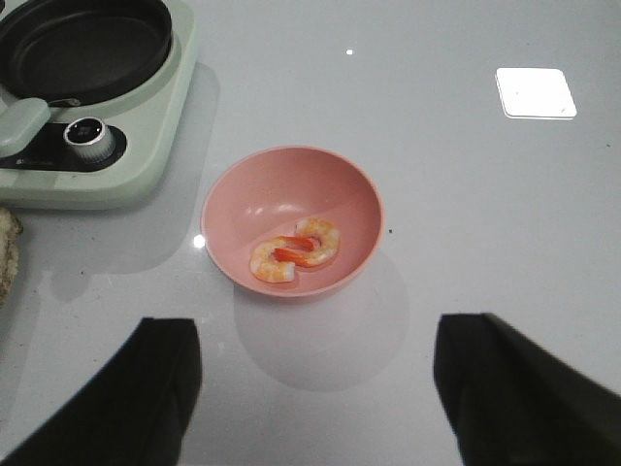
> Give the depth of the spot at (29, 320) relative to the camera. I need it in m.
That's 0.374 m.
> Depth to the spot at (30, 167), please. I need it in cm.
Estimated at 37.9 cm.
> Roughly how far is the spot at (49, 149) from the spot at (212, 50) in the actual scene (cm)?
23.7 cm
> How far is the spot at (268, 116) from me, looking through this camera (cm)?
49.6 cm from the camera.
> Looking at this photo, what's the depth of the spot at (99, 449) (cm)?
6.9 cm, roughly.
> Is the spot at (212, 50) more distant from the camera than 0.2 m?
Yep
